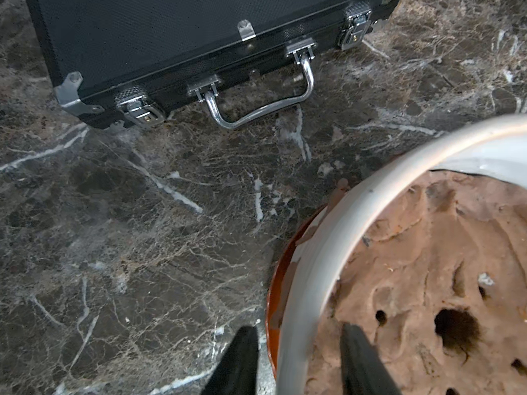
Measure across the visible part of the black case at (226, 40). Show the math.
Physical span ≈ 26.7 cm
Edge pixels: (38, 40), (361, 40)
Span in the image = 361 − 38 = 323 px
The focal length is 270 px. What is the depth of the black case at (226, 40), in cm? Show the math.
Distance from the camera = focal length × physical span / span in the image = 270 × 26.7 / 323 = 22.3 cm
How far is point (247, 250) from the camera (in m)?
0.250
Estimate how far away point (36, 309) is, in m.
0.233
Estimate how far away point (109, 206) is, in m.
0.248
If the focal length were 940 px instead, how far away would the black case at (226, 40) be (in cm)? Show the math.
Distance from the camera = focal length × physical span / span in the image = 940 × 26.7 / 323 = 77.7 cm
